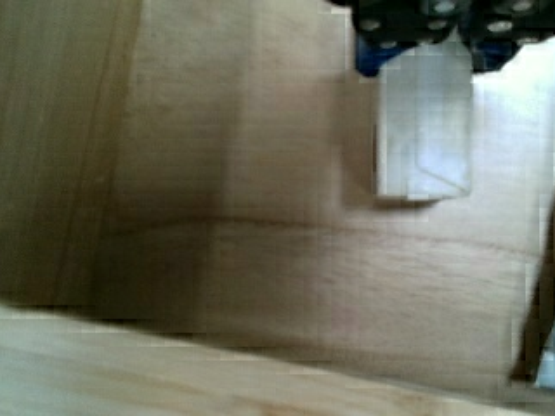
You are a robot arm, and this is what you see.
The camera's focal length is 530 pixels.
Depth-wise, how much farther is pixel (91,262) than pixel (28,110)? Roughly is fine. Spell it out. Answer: six centimetres
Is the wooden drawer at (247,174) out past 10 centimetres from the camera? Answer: yes
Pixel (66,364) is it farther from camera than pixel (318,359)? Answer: no
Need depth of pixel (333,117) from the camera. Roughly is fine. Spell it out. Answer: twenty-one centimetres
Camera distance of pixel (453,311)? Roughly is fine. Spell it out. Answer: twenty-one centimetres
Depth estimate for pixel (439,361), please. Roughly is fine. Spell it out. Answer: twenty-one centimetres
